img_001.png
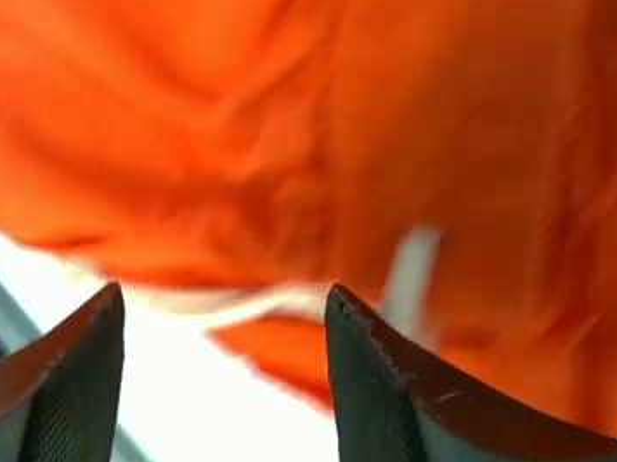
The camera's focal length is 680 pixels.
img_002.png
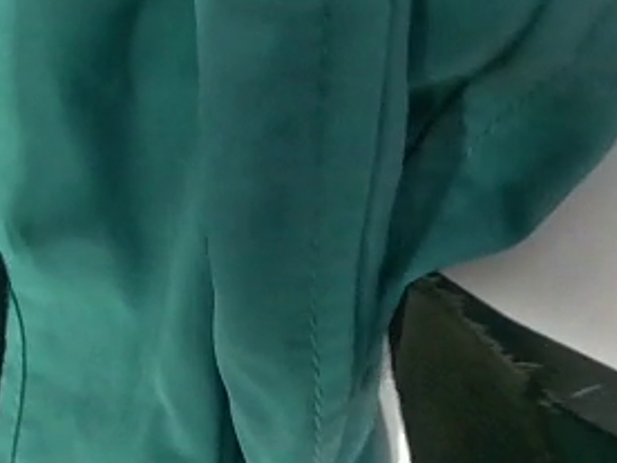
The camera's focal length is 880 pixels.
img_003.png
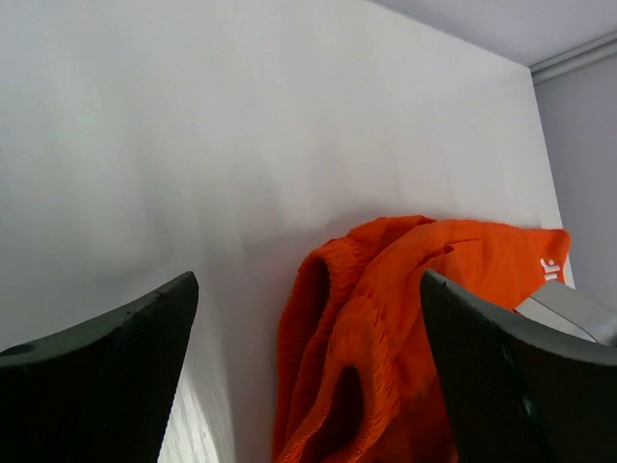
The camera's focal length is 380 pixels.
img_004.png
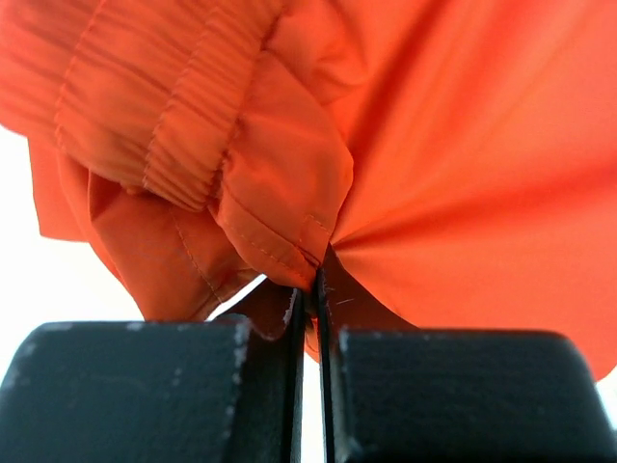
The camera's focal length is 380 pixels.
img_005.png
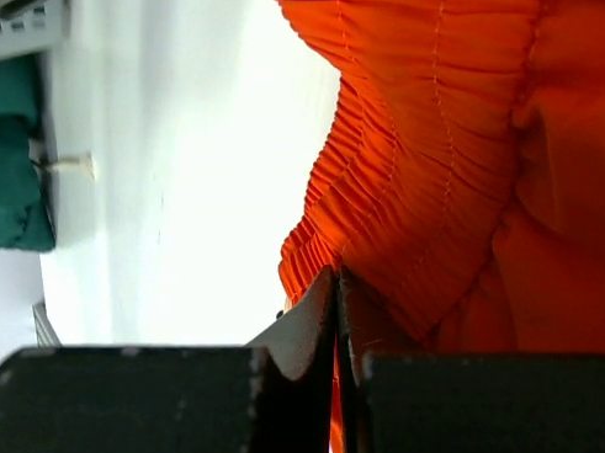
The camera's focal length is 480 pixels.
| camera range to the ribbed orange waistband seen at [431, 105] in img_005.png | 5.1 in |
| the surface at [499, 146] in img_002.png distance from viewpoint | 5.6 in |
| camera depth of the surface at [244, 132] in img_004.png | 4.4 in |
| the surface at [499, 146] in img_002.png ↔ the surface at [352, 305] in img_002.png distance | 1.4 in |
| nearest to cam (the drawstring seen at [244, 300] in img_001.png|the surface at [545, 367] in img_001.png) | the surface at [545, 367] in img_001.png |
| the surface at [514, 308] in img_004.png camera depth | 6.9 in |
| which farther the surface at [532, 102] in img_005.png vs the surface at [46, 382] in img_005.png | the surface at [532, 102] in img_005.png |
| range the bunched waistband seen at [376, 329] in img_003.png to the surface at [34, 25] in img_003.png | 7.3 in |
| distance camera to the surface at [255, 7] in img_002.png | 5.1 in |
